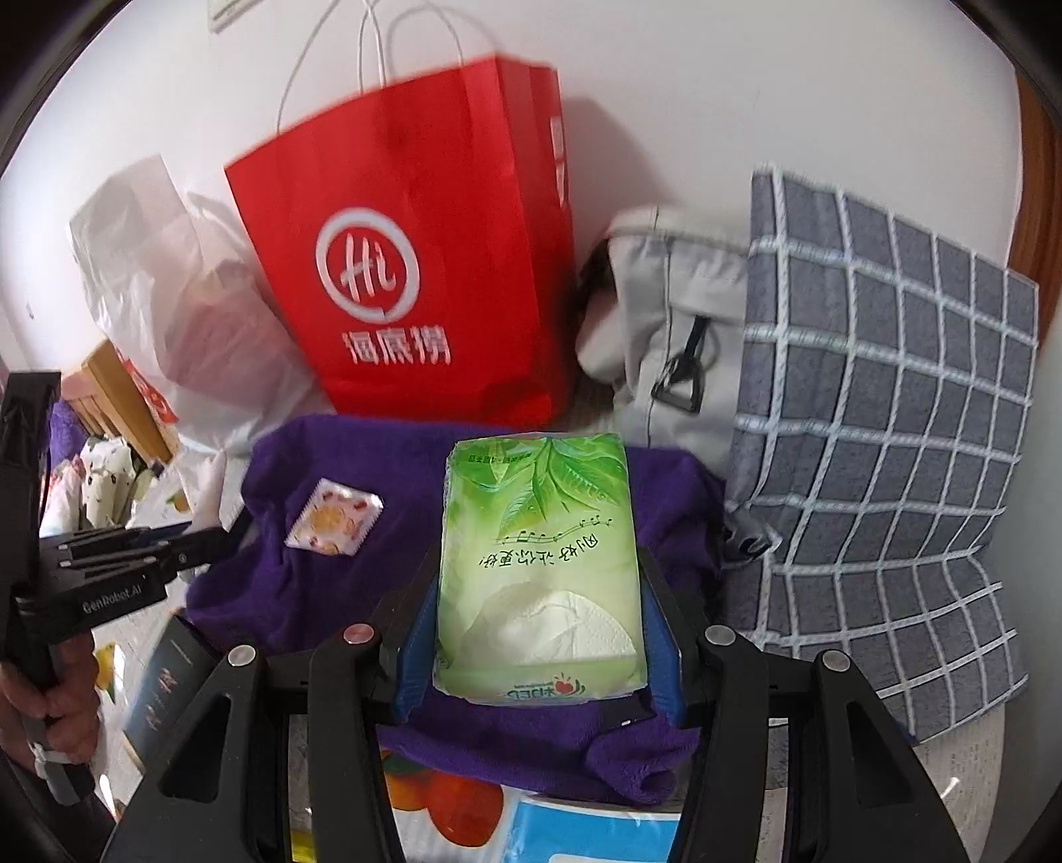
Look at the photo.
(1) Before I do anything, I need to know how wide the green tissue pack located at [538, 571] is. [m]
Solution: Looks like 0.050 m.
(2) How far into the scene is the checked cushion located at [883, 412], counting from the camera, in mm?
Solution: Depth: 156 mm.
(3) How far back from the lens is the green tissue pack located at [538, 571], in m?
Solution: Close to 0.095 m.
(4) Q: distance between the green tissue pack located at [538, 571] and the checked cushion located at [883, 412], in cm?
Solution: Roughly 19.6 cm in a straight line.
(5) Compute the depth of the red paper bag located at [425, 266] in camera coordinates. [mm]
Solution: 228 mm, roughly.
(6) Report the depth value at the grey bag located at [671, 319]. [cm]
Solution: Looks like 23.5 cm.
